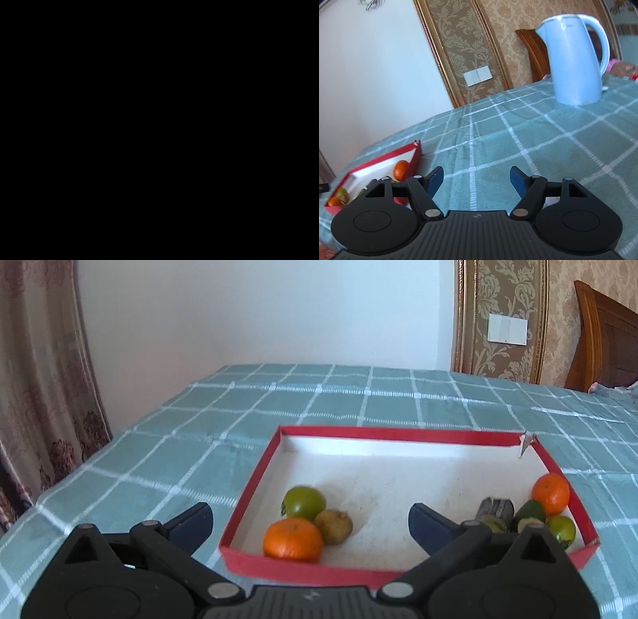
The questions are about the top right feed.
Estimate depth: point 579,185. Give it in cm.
7.2 cm
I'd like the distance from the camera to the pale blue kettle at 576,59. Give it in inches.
10.5 in
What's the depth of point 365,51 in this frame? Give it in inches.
27.4 in
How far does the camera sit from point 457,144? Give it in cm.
35.0 cm
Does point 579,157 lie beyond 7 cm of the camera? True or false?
true
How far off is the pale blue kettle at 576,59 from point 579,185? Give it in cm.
33.3 cm
